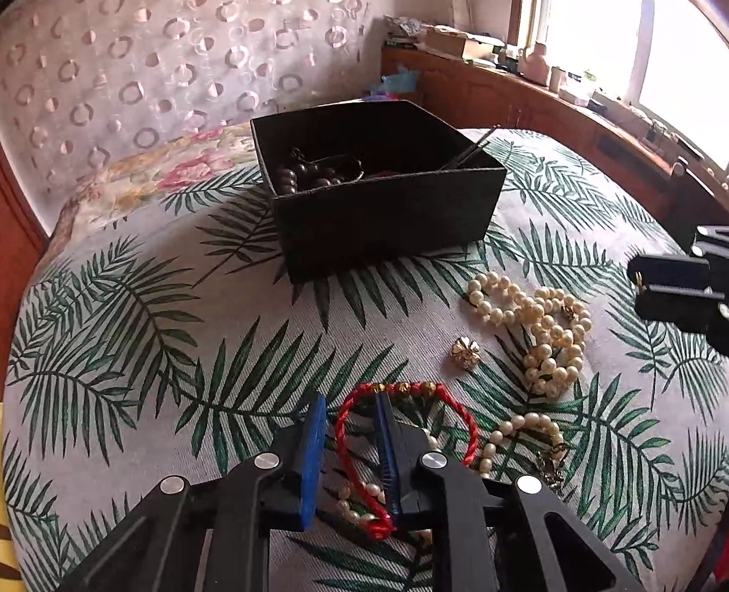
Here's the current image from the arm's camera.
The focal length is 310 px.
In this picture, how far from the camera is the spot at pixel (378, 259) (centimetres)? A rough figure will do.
18

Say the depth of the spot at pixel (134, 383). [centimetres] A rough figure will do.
13

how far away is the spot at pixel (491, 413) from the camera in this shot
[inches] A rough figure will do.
5

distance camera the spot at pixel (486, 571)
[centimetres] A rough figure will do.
4

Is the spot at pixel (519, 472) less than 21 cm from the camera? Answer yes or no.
yes

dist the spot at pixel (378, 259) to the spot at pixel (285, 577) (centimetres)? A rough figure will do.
16

